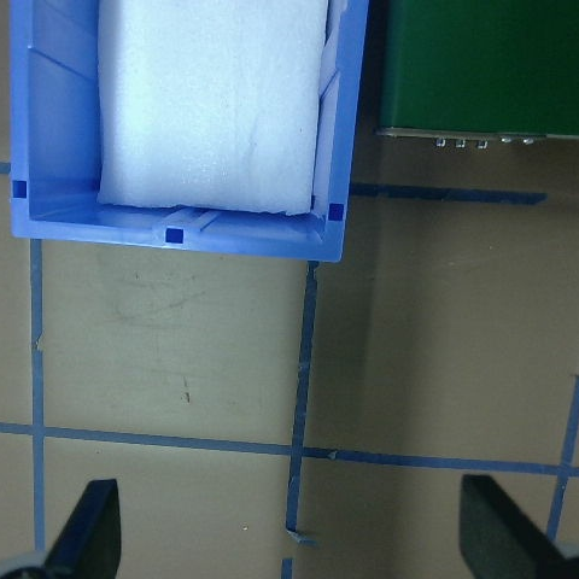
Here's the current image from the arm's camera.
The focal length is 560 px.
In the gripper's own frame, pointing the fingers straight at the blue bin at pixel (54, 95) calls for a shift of 134 millimeters to the left and 159 millimeters up.
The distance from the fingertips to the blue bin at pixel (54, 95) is 300 millimeters.
